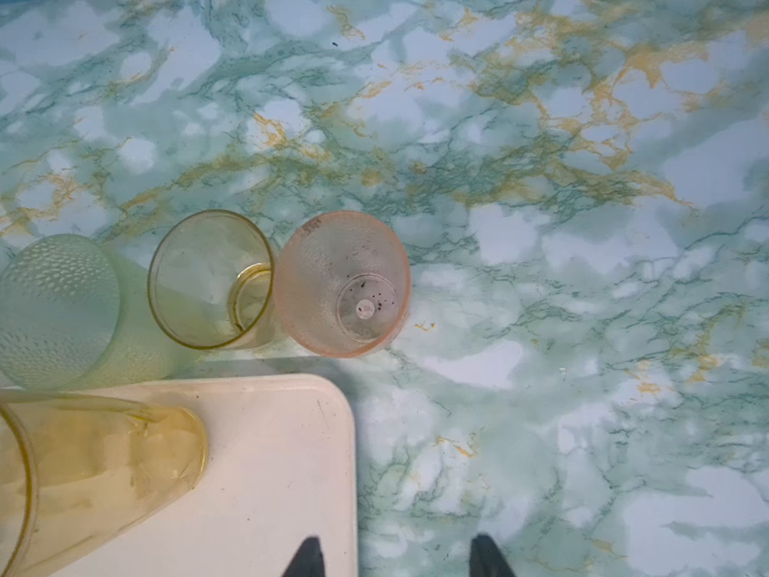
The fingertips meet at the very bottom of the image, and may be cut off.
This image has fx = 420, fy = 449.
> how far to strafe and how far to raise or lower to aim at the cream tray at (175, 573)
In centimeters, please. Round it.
Left by 14 cm, down by 18 cm.
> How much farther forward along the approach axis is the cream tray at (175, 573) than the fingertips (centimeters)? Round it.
12 cm.
